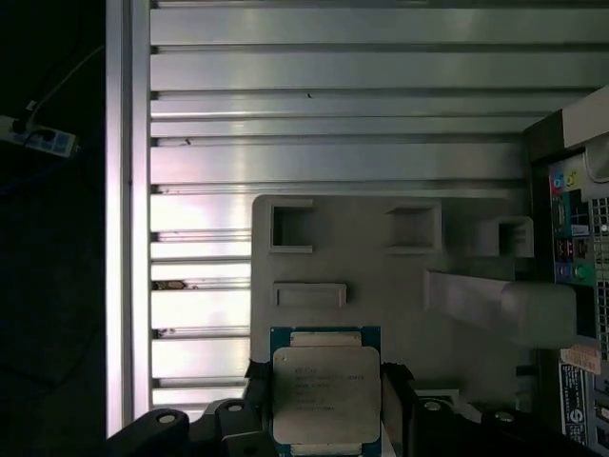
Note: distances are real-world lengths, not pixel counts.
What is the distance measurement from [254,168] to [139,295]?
14.1 centimetres

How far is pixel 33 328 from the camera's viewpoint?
1.091 metres

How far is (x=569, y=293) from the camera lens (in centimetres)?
17.1

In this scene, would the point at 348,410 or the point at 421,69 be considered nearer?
the point at 348,410

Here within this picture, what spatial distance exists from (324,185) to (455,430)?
0.236 metres

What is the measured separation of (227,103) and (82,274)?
1000 millimetres

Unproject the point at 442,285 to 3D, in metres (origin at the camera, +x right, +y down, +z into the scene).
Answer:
(0.103, 0.038, 0.277)

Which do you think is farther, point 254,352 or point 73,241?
point 73,241

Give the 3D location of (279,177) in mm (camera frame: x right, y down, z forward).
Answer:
(-20, -47, 316)

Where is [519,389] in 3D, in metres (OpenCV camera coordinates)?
(0.182, 0.131, 0.314)

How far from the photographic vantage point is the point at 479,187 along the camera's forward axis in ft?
1.050

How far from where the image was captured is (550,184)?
30.1 centimetres

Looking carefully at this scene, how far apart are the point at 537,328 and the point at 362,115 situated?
21.6cm

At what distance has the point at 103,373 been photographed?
42.85 inches

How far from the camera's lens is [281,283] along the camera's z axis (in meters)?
0.295

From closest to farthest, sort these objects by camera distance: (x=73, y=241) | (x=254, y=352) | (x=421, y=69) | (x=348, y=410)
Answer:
(x=348, y=410)
(x=254, y=352)
(x=421, y=69)
(x=73, y=241)

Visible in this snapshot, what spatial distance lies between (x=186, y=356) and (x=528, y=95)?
36.6 cm

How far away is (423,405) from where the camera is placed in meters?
0.114

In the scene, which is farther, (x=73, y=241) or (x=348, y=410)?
(x=73, y=241)

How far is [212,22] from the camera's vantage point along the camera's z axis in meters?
0.321

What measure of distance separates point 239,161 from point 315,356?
0.207m

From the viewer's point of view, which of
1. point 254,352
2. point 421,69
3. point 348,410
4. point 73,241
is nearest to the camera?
point 348,410

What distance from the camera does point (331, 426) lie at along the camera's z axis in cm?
14.7
